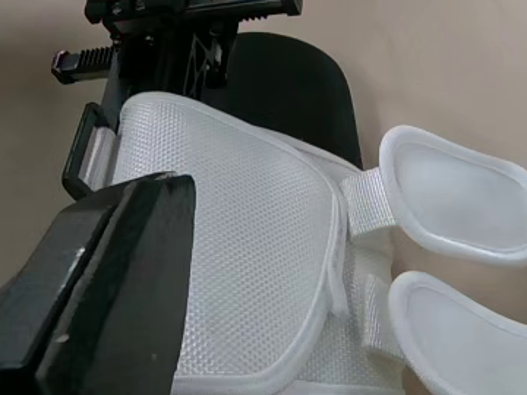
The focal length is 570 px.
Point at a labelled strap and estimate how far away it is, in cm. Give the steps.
Location: (379, 340)
Endpoints: (367, 277), (384, 356)
Size in pixels = √((384 − 367)² + (356 − 277)²) = 81 px
True size ≈ 2.6 cm
Depth = focal length × true size / size in pixels = 570 × 2.6 / 81 = 18.3 cm
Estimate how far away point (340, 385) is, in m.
0.171
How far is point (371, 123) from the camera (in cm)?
32.2
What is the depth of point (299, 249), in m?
0.180
